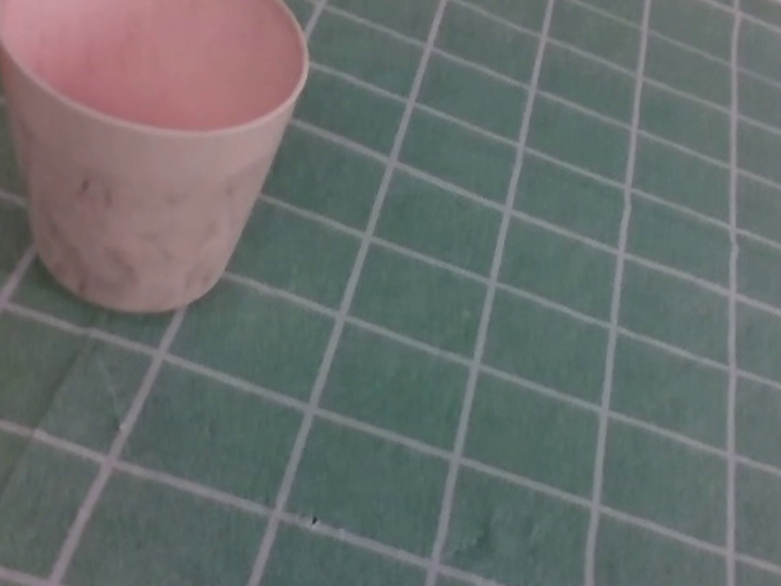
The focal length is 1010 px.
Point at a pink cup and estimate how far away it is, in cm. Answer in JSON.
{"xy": [150, 99], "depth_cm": 32.0}
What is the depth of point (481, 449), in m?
0.332
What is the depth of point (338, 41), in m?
0.427
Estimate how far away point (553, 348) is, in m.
0.368
